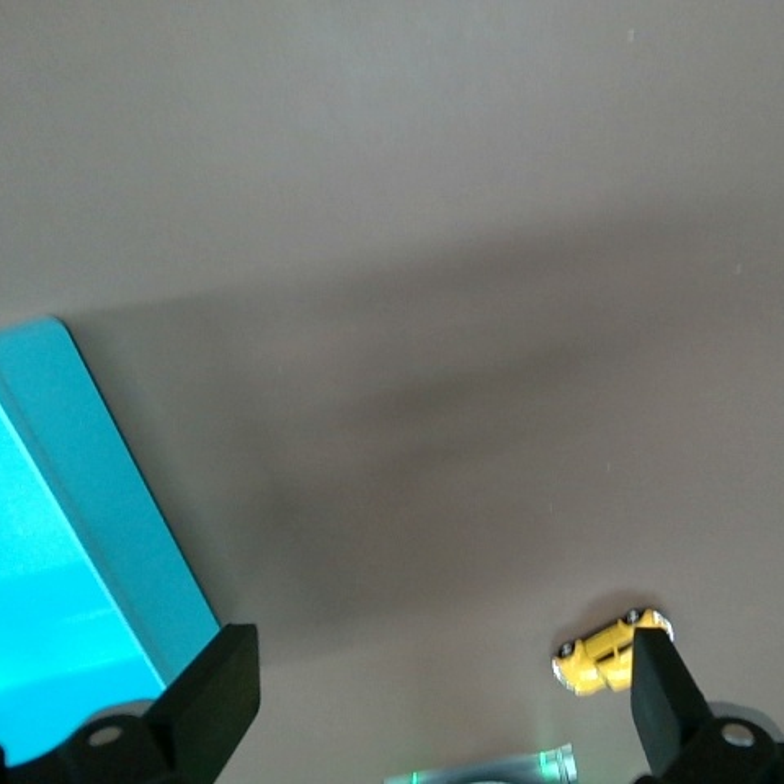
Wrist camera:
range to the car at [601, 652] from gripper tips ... 44.3 cm
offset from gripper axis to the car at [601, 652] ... right by 11.0 cm, down by 19.7 cm
